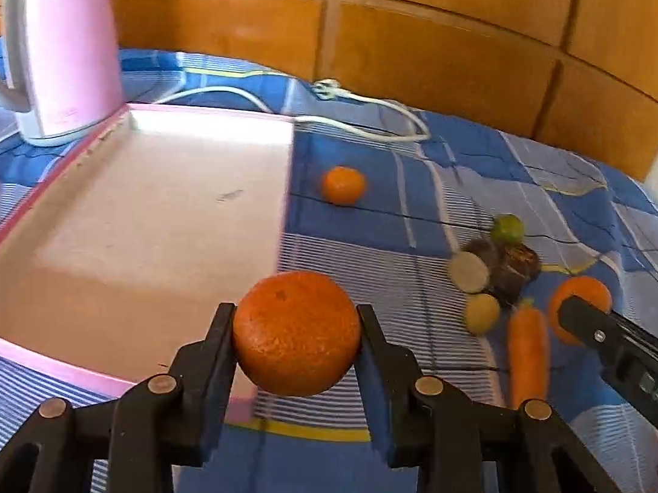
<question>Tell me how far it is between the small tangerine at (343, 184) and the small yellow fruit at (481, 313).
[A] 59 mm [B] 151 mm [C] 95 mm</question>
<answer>B</answer>
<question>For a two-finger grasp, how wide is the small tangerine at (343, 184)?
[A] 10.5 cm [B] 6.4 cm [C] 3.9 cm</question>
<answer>C</answer>
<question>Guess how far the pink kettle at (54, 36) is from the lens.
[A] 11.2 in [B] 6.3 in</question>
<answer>A</answer>
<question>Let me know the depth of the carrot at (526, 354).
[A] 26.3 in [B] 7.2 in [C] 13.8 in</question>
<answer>B</answer>
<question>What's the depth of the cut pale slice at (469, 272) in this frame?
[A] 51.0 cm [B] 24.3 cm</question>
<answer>B</answer>
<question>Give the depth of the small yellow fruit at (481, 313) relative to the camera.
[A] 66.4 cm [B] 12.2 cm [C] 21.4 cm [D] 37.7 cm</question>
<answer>C</answer>
